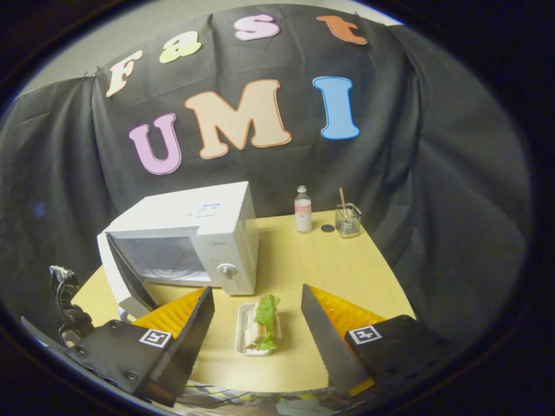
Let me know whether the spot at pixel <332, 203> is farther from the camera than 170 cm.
no
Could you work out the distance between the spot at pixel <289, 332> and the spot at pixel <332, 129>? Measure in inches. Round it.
29
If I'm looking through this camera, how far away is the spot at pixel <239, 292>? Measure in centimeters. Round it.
43
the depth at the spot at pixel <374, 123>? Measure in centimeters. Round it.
60
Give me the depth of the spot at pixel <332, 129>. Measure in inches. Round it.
25
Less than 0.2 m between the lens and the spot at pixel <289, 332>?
no
